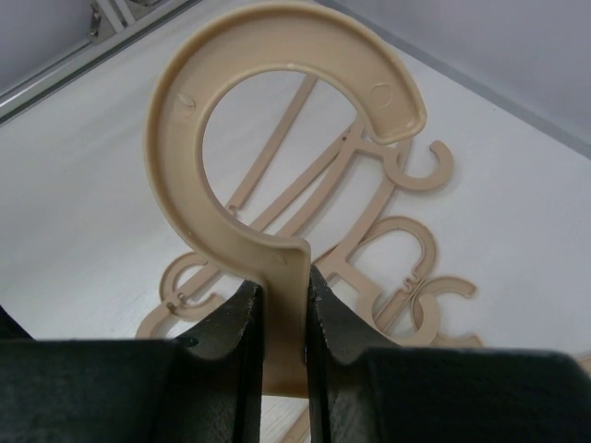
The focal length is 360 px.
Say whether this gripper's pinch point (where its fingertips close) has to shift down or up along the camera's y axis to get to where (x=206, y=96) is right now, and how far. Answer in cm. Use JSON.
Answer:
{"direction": "up", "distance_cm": 5.6}

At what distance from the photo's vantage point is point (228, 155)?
47.9cm

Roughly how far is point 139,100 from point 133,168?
5.00 inches

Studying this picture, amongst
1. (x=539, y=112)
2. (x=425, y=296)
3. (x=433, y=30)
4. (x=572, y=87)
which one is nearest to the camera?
(x=425, y=296)

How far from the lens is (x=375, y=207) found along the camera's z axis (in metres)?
0.417

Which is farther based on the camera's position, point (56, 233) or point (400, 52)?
point (400, 52)

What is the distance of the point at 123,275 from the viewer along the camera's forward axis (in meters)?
0.418

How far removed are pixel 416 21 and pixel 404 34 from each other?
33 mm

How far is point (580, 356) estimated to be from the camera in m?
0.333

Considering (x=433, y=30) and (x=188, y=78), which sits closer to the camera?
(x=188, y=78)

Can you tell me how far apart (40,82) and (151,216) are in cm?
32.4

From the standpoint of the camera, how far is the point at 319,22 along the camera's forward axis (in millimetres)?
95

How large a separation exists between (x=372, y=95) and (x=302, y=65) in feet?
0.070

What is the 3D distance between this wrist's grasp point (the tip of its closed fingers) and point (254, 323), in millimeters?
57

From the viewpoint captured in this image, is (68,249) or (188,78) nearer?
(188,78)

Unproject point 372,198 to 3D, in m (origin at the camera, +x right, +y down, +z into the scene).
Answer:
(0.090, -0.030, 0.424)

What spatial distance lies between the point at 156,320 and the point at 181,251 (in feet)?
0.275

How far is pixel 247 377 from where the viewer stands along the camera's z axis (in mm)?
78

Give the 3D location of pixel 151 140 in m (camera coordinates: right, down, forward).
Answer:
(-0.040, -0.024, 0.102)

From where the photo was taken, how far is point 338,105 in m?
0.497

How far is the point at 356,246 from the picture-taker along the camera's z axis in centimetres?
39.9

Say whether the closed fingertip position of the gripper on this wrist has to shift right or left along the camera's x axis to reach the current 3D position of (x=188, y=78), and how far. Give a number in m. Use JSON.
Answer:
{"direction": "left", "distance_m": 0.026}

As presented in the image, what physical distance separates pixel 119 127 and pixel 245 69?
1.627 ft

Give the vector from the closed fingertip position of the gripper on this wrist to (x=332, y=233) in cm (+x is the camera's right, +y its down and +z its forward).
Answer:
(4.7, -1.0, 26.5)

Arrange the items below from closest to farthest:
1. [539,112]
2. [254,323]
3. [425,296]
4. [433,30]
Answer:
[254,323]
[425,296]
[539,112]
[433,30]

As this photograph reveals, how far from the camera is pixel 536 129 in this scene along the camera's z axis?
17.88 inches

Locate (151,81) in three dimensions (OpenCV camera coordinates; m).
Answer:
(-0.223, -0.222, 0.558)
